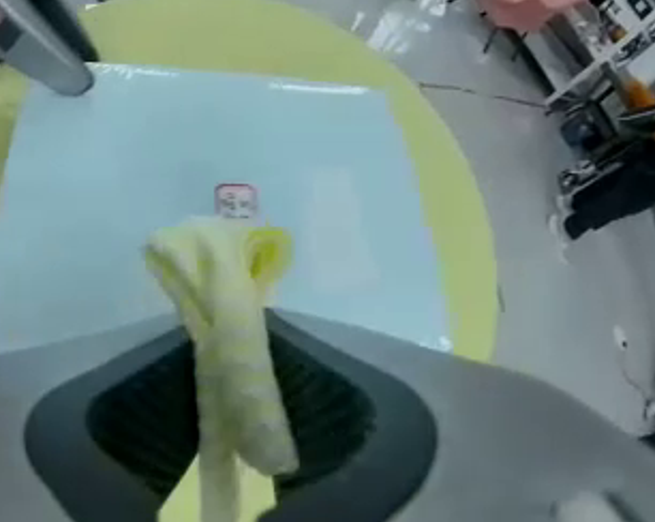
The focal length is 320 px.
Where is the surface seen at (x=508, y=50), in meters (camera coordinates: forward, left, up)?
(2.425, -1.729, 1.692)

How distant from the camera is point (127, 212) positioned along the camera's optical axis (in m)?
0.17

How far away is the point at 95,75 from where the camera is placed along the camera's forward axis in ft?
0.55

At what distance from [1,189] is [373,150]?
0.931ft

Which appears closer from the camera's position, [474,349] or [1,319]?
[1,319]

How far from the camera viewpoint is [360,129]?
0.27 m

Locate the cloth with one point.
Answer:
[223,328]

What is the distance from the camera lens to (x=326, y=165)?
0.25 meters

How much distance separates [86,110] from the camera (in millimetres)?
163

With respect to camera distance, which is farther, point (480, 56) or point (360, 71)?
point (480, 56)

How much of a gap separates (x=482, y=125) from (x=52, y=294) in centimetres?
217.1

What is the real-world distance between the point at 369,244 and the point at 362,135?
0.314 ft

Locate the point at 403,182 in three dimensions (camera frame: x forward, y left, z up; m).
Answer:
(0.280, -0.067, 0.064)

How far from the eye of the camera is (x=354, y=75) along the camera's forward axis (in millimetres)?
368

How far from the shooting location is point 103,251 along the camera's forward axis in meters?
0.16

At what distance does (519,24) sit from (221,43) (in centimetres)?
280.8

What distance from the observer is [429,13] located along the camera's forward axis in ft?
6.56

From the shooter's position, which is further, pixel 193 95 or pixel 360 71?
pixel 360 71
